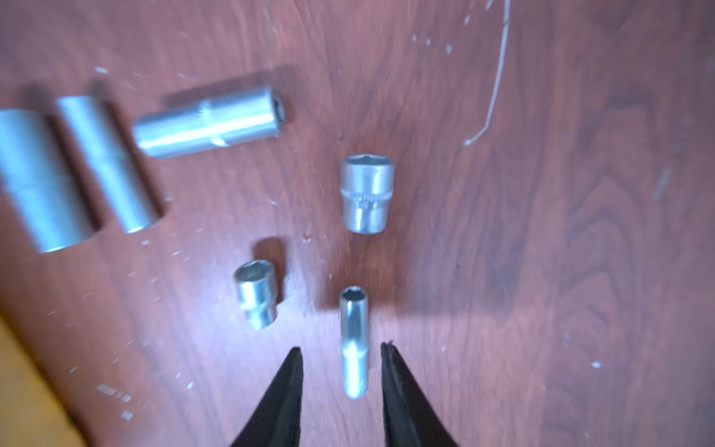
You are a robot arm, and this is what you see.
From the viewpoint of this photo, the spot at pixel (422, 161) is 9.2 cm away.
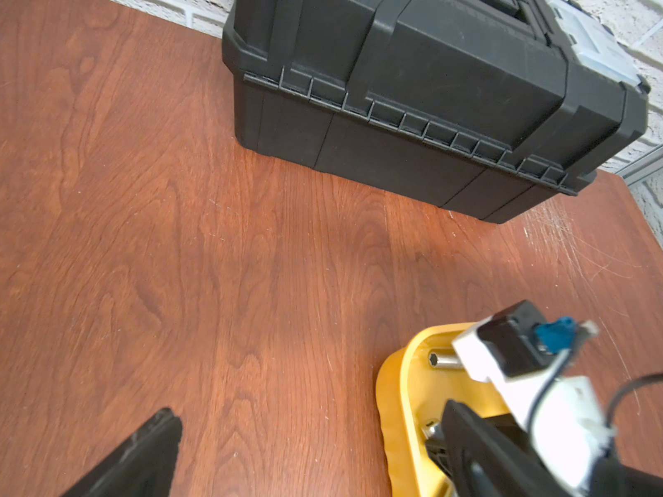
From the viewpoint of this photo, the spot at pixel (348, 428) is 24.0 cm away.
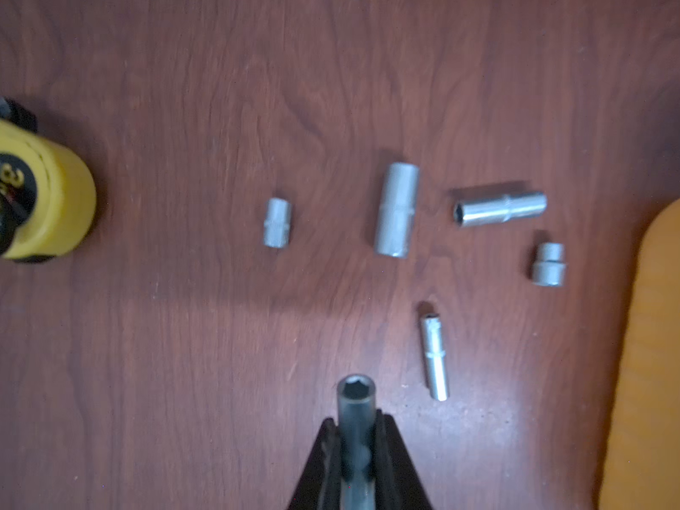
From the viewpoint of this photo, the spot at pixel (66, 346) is 17.2 cm away.
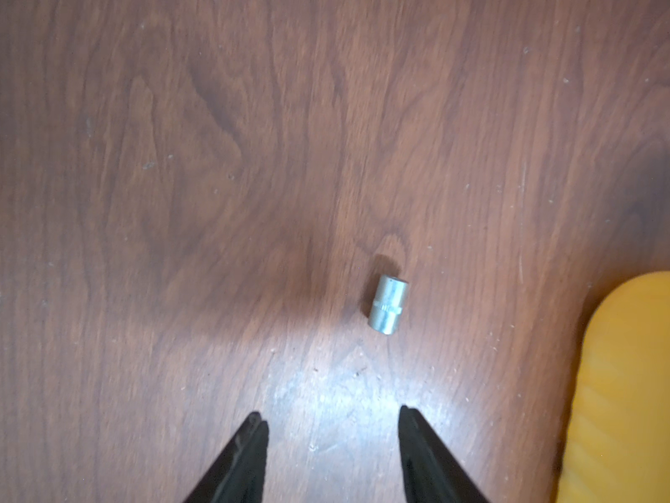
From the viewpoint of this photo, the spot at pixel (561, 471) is 15.8 cm away.
